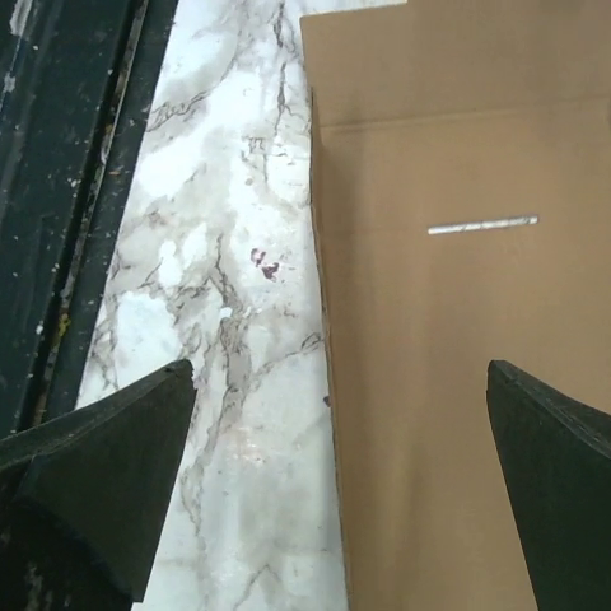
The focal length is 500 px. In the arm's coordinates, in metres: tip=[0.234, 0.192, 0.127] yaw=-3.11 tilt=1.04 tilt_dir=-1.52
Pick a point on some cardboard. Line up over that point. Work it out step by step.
Cardboard: pixel (462, 111)
Spot straight below the gripper: (356, 384)
Offset right in the image: about 0.063 m
Offset up in the image: about 0.152 m
Image right, in the arm's axes = (cos(yaw), sin(yaw)) = (cos(-3.11), sin(-3.11)) = (-1.000, -0.032)
Image up, in the arm's axes = (-sin(yaw), cos(yaw)) = (0.032, -1.000)
Move = offset right * image right + offset up * image up = 0.063 * (-1.000, -0.032) + 0.152 * (0.032, -1.000) = (-0.058, -0.154) m
New position = tip + move = (0.234, 0.192) + (-0.058, -0.154) = (0.176, 0.038) m
Length of the move = sqrt((-0.058)^2 + (-0.154)^2) = 0.165 m
Lined up already (within 0.02 m)? 0.165 >= 0.02, so no
